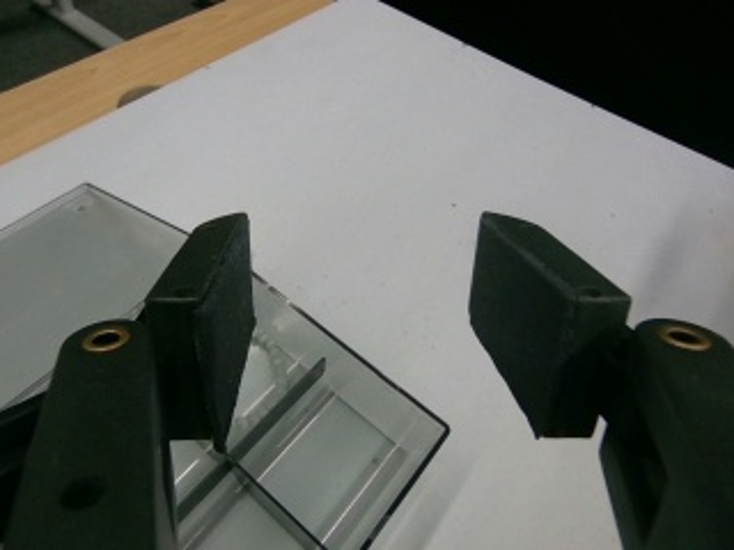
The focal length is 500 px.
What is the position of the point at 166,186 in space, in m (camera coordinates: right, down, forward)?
(-0.129, -0.057, 0.310)

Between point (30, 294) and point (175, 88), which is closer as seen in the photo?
point (30, 294)

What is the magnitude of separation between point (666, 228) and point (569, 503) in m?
0.214

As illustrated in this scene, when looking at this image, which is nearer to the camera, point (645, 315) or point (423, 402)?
point (423, 402)

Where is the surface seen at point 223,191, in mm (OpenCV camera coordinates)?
(-93, -54, 316)

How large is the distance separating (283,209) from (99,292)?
119mm

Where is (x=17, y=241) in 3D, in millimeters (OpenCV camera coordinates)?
(-197, -19, 264)

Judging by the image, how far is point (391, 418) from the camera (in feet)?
0.802

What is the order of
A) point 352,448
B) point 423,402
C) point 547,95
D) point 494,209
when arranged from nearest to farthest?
point 352,448, point 423,402, point 494,209, point 547,95

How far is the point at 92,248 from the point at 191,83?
0.170 metres

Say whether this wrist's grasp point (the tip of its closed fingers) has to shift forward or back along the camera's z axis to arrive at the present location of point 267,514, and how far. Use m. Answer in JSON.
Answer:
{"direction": "forward", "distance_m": 0.101}

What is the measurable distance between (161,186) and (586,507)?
293 millimetres

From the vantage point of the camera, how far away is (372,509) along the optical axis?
218 millimetres

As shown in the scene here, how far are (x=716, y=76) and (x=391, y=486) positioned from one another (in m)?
0.526

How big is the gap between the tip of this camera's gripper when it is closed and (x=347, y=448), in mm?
150

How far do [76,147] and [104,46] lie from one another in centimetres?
144.6

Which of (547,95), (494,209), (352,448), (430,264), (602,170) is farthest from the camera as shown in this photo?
(547,95)

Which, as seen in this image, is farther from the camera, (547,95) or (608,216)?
(547,95)

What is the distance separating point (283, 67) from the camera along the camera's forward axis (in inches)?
15.94

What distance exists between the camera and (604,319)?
0.080m

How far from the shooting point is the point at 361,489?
222 millimetres

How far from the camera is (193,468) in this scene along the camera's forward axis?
0.668ft

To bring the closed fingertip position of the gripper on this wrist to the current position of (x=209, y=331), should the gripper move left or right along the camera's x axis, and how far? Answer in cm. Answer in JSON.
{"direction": "left", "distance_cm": 2.1}

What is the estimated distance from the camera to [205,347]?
0.077 metres

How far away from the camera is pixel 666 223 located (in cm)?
36.0

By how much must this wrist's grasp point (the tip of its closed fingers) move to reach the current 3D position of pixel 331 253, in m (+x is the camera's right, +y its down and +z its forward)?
(-0.018, -0.009, 0.192)

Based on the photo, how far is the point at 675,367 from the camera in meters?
0.071
